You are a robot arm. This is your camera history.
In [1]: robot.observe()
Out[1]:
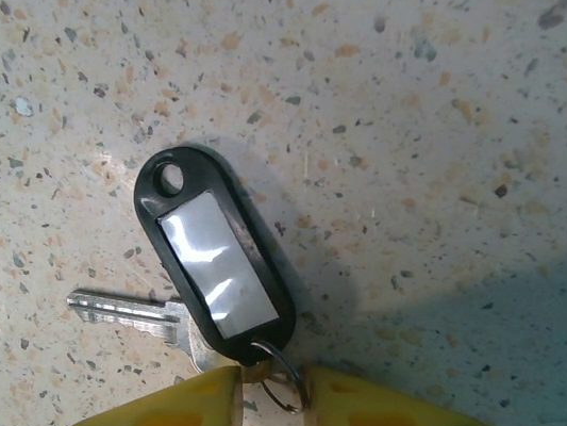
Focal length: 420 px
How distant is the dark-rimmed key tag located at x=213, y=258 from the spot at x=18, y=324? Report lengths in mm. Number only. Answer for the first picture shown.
65
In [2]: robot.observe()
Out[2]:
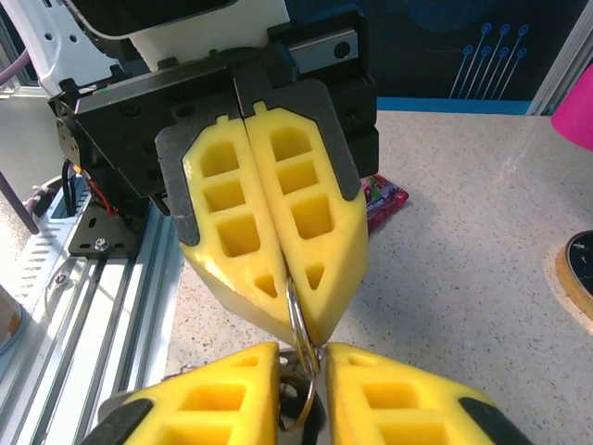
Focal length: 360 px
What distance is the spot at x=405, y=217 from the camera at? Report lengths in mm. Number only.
467
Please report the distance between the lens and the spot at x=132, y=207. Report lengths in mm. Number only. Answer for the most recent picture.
417
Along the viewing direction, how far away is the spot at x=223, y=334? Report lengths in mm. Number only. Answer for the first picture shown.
89
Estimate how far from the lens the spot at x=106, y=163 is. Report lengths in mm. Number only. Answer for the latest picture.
367
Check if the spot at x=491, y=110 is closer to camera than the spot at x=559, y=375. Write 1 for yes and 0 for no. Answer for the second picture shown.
0
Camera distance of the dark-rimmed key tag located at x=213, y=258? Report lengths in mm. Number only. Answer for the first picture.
86
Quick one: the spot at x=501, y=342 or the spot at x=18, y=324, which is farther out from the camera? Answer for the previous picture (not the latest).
spot at x=18, y=324
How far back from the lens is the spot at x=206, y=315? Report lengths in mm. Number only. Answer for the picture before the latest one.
88
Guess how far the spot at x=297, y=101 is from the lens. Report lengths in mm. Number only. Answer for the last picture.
106
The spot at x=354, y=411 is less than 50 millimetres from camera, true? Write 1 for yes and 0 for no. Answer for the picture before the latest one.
0
